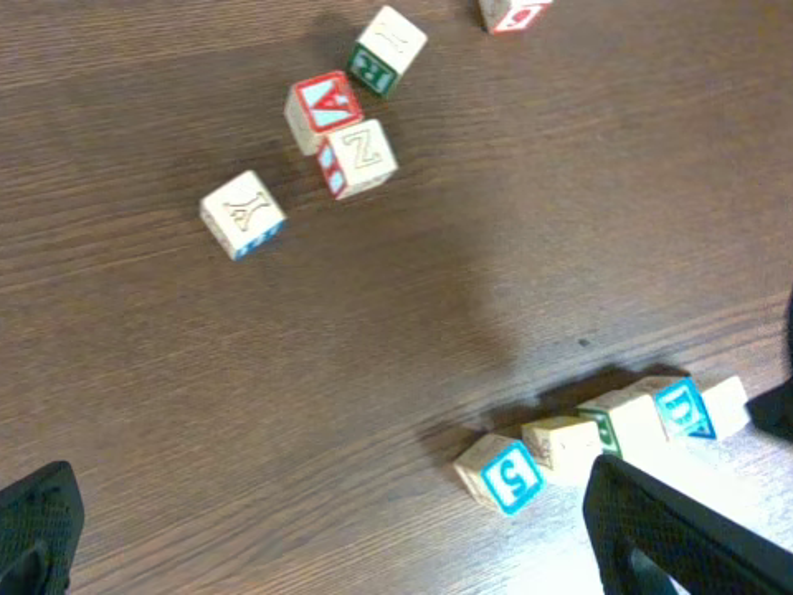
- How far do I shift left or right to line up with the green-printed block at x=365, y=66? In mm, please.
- right by 17 mm
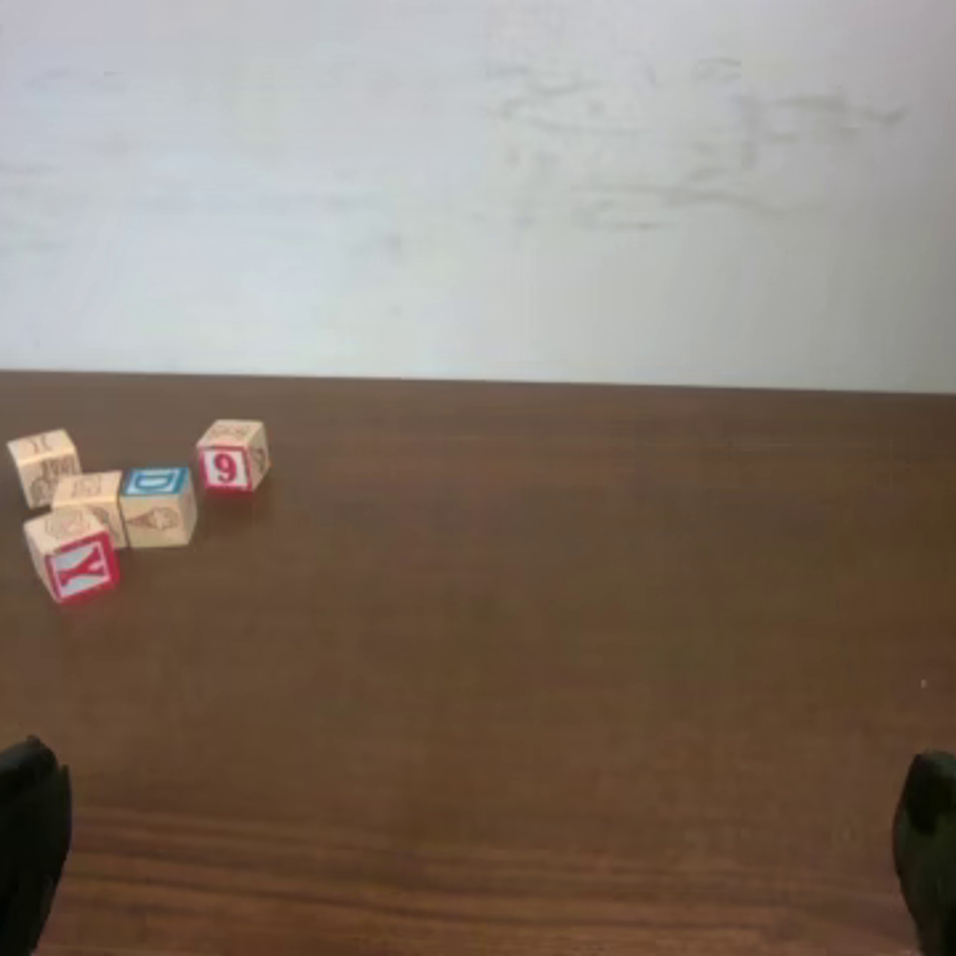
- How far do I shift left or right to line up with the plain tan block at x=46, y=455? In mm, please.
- left by 235 mm
